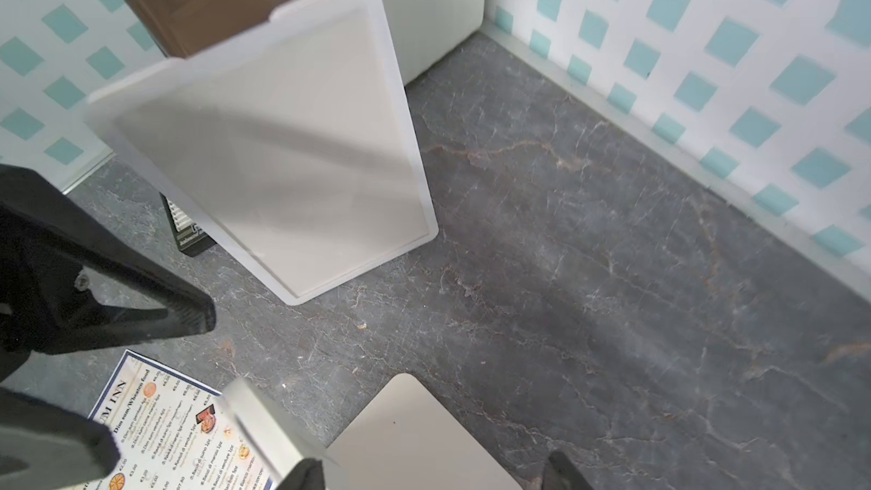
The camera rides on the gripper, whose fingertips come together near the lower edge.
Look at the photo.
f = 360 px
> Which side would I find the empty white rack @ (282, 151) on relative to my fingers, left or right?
Pretty sure it's left.
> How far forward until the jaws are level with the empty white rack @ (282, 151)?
About 0.186 m.
